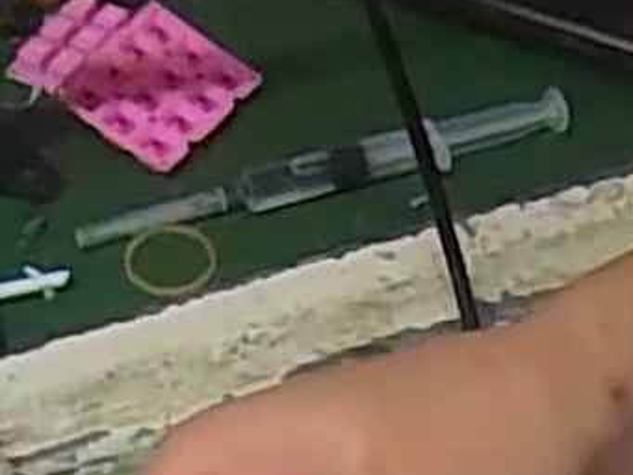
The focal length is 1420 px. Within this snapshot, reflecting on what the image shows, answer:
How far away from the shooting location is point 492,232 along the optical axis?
1.511 feet

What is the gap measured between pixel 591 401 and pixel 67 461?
0.169 meters

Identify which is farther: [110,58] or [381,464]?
[110,58]

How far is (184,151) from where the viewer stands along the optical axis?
495mm

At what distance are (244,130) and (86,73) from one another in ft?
0.197

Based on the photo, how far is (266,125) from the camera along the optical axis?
0.508 metres

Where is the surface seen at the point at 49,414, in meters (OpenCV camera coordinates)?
(-0.077, 0.051, 0.404)

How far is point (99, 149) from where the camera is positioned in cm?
49.2

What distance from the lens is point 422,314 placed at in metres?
0.437

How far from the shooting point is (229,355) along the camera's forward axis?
0.421 meters

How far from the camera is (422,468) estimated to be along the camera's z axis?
0.879 ft

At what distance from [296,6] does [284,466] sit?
0.327m

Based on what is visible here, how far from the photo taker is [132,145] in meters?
0.496

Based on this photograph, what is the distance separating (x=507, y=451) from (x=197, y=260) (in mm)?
213

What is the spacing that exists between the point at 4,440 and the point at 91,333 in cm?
4.5

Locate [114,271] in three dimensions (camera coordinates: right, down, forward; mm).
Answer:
(-66, 11, 461)

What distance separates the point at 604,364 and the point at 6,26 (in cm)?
32.7

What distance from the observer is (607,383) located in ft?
0.955

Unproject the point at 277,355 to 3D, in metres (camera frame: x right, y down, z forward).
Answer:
(-0.012, 0.035, 0.423)
